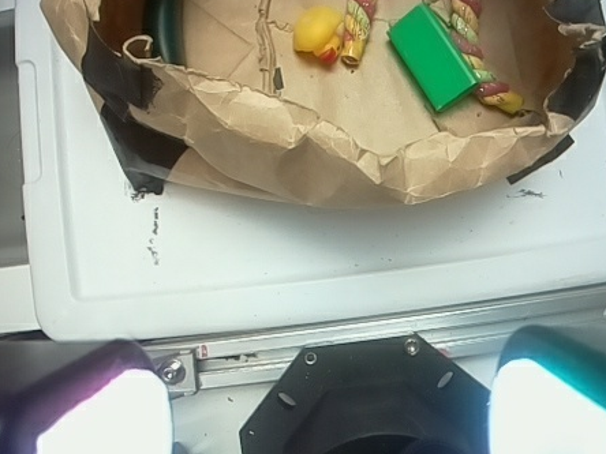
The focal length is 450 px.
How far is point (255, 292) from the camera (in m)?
0.28
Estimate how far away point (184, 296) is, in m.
0.28
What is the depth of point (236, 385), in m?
0.28
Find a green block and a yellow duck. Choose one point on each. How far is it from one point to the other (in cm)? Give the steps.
Green block: pixel (421, 38), depth ≈ 27.1 cm
Yellow duck: pixel (317, 29), depth ≈ 27.0 cm
Offset across the image ≈ 6.3 cm
Depth offset = 27.1 - 27.0 = 0.1 cm
Total distance = √(offset across the image² + depth offset²) = √(6.3² + 0.1²) = 6.3 cm
